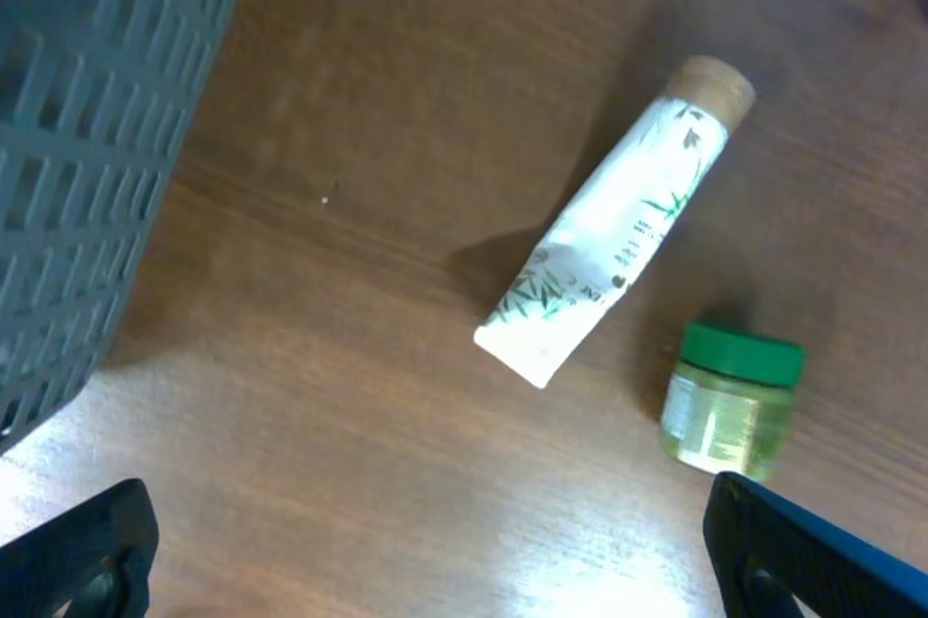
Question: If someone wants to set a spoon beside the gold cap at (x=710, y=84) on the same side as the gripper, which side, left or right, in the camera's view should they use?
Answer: left

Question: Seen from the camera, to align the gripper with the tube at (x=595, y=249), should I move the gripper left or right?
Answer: right

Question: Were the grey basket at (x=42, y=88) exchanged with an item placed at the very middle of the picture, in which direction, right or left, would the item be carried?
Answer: left

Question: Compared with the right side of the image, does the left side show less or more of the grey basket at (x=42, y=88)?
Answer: more

